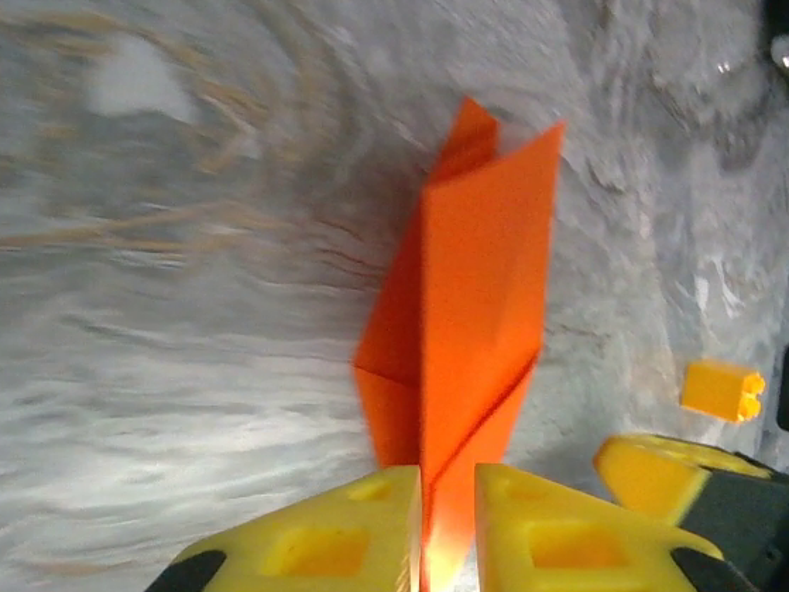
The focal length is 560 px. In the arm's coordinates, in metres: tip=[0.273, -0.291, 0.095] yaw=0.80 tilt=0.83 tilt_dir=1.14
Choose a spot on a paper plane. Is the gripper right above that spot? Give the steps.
Paper plane: at (450, 345)
Spot straight below the gripper: (230, 376)
Offset right in the picture ≈ 0.061 m
Offset up in the picture ≈ 0.001 m
Picture right, in the arm's axes = (cos(yaw), sin(yaw)) = (cos(0.80), sin(0.80)) = (0.697, 0.717)
Picture up, in the arm's axes = (-sin(yaw), cos(yaw)) = (-0.717, 0.697)
Move = offset right × picture right + offset up × picture up = 0.061 × (0.697, 0.717) + 0.001 × (-0.717, 0.697) = (0.042, 0.044) m
Goal = tip + move = (0.273, -0.291) + (0.042, 0.044) = (0.315, -0.247) m
Distance to move = √(0.042² + 0.044²) = 0.061 m
Lined up (within 0.02 m)? 0.061 ≥ 0.02, so no
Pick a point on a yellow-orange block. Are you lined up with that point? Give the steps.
Yellow-orange block: at (720, 390)
Spot straight below the gripper: (230, 376)
Offset right in the picture ≈ 0.321 m
Offset up in the picture ≈ -0.090 m
Picture right, in the arm's axes = (cos(yaw), sin(yaw)) = (cos(0.80), sin(0.80)) = (0.697, 0.717)
Picture up, in the arm's axes = (-sin(yaw), cos(yaw)) = (-0.717, 0.697)
Move = offset right × picture right + offset up × picture up = 0.321 × (0.697, 0.717) + (-0.090) × (-0.717, 0.697) = (0.288, 0.167) m
Goal = tip + move = (0.273, -0.291) + (0.288, 0.167) = (0.561, -0.124) m
Distance to move = √(0.288² + 0.167²) = 0.333 m
Lined up (within 0.02 m)? 0.333 ≥ 0.02, so no
